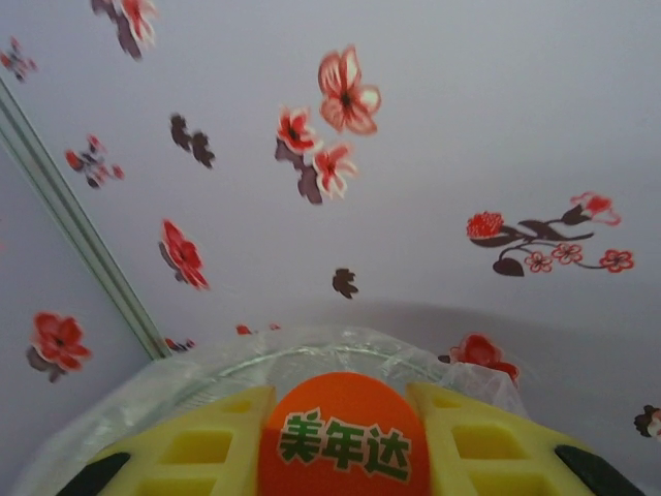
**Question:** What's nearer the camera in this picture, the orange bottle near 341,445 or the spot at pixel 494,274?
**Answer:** orange bottle near 341,445

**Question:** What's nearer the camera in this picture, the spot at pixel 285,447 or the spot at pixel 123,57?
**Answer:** spot at pixel 285,447

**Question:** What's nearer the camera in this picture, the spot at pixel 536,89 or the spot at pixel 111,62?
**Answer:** spot at pixel 536,89

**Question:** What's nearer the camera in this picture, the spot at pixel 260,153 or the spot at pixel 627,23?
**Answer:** spot at pixel 627,23

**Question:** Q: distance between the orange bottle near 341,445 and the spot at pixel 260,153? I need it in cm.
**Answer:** 37.3

